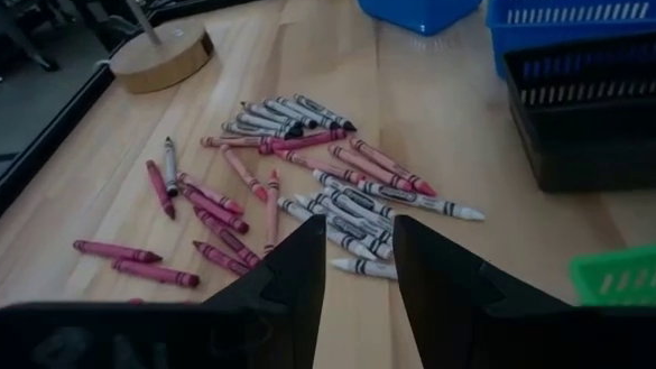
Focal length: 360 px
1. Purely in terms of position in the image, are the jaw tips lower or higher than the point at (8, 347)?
The jaw tips are higher in the image.
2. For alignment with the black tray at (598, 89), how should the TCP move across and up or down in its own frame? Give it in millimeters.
To line the gripper up with the black tray at (598, 89) in its own frame, it should move 188 mm right and 21 mm up.
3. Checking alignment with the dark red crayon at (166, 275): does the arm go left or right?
I'm going with left.
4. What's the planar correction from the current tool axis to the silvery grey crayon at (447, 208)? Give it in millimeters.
The in-plane displacement from the gripper axis to the silvery grey crayon at (447, 208) amounts to 70 mm right and 54 mm down.
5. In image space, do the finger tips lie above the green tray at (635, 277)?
Yes.
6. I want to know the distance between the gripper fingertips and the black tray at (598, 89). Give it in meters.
0.258 m.
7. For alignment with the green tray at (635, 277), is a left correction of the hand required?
No.
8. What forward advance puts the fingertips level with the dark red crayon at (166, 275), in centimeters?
Approximately 12.1 cm.
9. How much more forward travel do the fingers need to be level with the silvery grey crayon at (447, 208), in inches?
Estimated 5.0 in.
